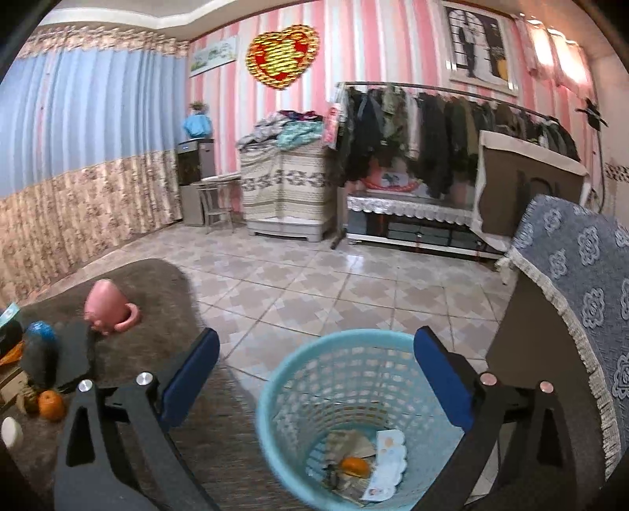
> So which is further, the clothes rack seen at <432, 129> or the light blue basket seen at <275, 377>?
clothes rack
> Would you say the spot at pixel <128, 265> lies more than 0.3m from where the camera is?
yes
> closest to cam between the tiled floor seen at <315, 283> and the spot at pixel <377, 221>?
tiled floor seen at <315, 283>
